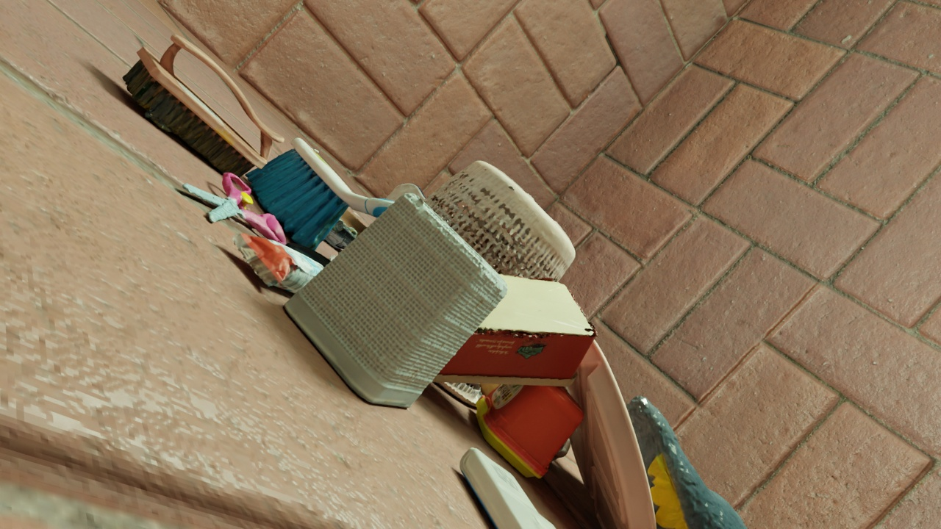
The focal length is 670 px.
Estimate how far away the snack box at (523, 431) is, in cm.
62.9
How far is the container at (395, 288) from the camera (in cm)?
45.2
